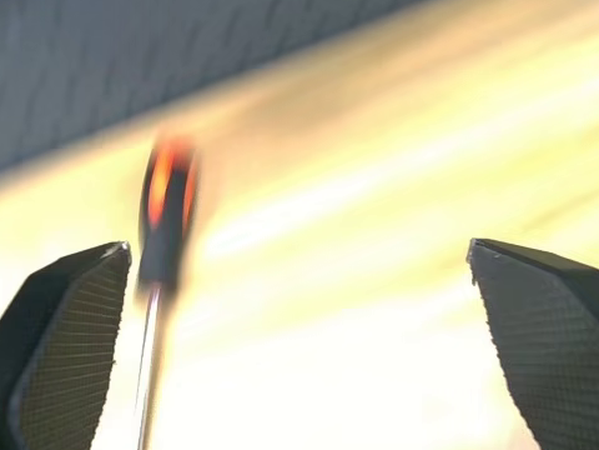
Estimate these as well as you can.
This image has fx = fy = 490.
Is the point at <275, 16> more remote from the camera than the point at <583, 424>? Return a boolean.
True
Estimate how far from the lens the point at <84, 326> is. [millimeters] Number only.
76
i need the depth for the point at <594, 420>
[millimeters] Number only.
70
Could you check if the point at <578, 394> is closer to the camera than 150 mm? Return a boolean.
True
